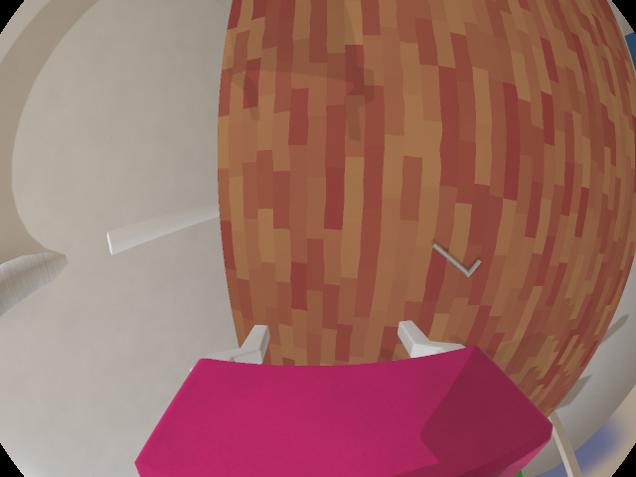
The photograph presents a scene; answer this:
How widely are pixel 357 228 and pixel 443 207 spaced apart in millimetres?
83

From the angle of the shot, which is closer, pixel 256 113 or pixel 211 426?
pixel 211 426

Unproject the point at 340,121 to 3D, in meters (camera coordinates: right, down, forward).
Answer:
(0.020, -0.104, 0.192)

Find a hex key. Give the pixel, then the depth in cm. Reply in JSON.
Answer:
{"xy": [455, 261], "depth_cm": 19.6}

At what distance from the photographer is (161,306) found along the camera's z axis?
43.1 centimetres

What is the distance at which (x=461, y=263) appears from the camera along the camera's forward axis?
0.20 meters

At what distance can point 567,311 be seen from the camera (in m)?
0.17

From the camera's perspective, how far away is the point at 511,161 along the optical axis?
16.1cm

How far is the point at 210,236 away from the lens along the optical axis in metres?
0.60

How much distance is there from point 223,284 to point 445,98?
710 mm

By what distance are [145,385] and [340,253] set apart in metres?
0.52

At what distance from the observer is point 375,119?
184 millimetres

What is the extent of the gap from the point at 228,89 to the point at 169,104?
0.32 metres

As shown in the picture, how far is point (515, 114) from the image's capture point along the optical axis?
0.479 ft

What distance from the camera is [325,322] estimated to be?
9.86 inches

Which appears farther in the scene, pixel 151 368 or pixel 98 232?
pixel 151 368

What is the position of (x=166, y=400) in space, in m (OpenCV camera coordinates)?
(-0.377, 0.404, 0.400)

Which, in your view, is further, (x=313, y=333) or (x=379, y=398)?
(x=313, y=333)
